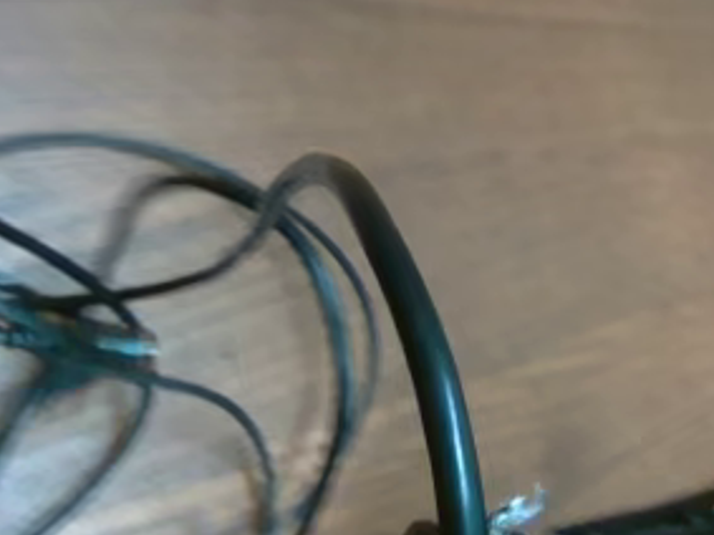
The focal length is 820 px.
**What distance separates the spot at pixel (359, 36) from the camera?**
Looks like 439 mm.

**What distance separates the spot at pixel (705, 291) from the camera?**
Looks like 551 mm.

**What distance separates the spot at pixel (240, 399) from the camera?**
Looks like 353 mm.

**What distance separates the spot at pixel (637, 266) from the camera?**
Looks like 517 mm.

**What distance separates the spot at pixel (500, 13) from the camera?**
Looks like 506 mm.

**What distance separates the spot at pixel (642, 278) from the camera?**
Looks like 515 mm.

